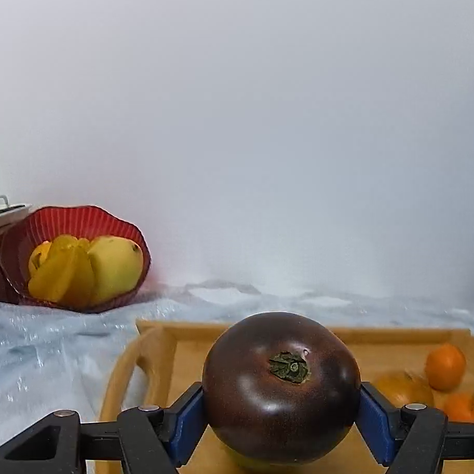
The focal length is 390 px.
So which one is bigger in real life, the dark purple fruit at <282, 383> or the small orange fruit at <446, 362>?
dark purple fruit
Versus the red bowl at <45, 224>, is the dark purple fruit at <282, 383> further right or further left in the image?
right
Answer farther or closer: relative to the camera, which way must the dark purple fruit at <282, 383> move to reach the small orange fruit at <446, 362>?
farther
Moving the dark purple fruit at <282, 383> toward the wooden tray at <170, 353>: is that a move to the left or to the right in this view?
left
